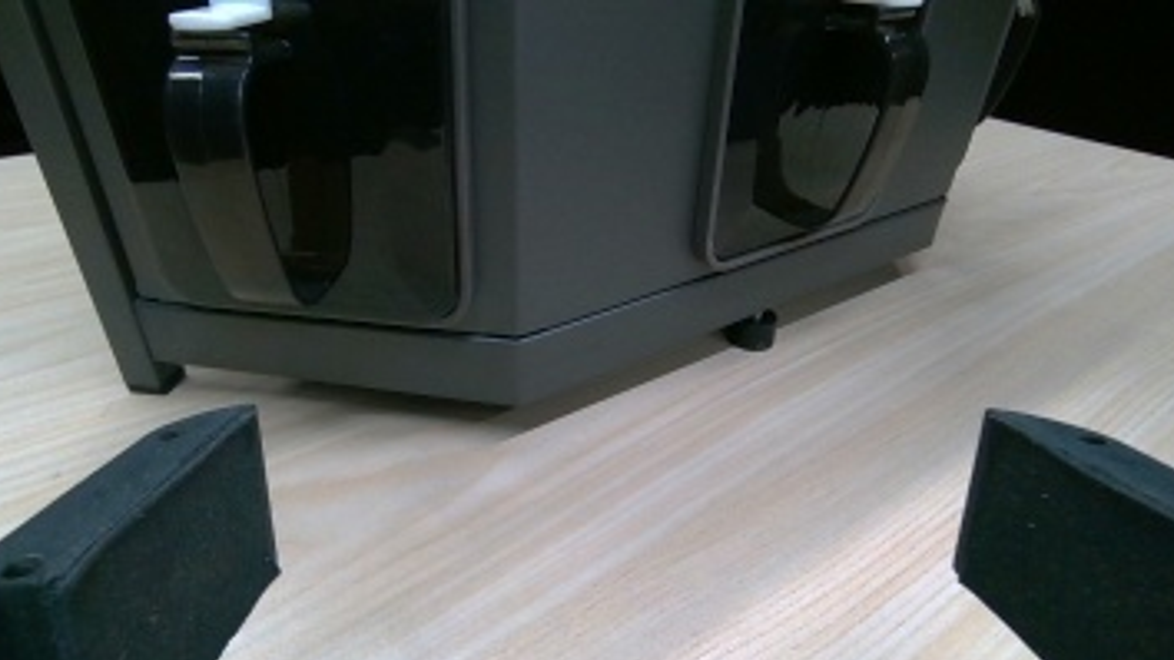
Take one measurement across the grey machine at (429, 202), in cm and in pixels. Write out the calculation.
True size ≈ 36.2 cm
Endpoints: (54, 202), (943, 202)
Apparent size = 943 − 54 = 889 px
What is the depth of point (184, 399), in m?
0.261
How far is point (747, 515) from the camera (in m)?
0.224
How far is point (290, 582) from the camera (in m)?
0.193
